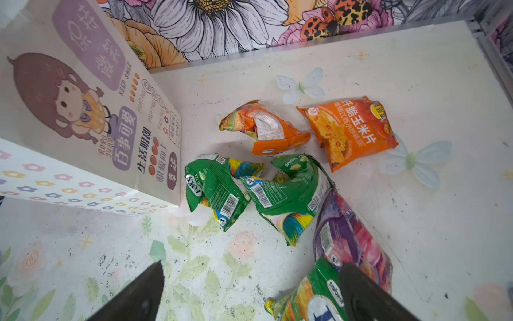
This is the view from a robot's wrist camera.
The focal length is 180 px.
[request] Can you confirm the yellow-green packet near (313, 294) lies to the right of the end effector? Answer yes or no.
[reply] Yes.
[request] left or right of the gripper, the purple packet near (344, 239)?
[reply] right
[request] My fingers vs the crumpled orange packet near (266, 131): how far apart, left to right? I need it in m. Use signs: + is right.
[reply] 0.027
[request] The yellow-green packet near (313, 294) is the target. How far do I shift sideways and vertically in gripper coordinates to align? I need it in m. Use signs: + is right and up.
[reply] [0.065, -0.102]
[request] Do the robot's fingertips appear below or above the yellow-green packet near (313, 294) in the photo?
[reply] Above.
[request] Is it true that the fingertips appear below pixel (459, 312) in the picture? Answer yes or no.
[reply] No.
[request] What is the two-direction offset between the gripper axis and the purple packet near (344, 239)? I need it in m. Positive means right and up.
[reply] [0.097, -0.055]
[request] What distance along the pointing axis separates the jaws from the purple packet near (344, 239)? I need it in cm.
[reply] 7.2
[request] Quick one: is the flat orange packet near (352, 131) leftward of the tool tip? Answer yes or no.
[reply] No.
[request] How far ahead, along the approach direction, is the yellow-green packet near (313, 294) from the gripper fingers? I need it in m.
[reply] 0.048
